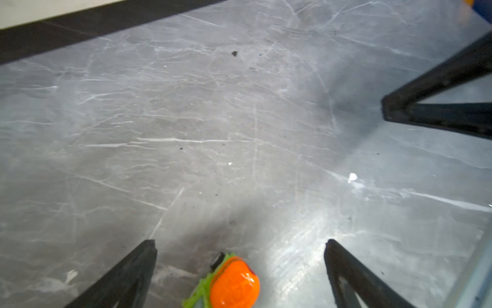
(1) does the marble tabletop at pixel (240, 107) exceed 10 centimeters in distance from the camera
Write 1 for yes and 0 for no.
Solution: 1
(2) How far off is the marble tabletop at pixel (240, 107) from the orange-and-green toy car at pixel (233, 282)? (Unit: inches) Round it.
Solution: 6 inches or so.
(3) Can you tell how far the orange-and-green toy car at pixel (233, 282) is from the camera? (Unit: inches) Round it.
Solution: 4 inches from the camera.
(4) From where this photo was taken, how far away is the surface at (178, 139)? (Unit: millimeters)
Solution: 164 millimeters or so.
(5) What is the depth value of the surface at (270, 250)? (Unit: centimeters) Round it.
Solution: It's roughly 15 centimeters from the lens.
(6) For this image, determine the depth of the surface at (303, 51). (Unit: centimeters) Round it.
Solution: It's roughly 23 centimeters from the lens.
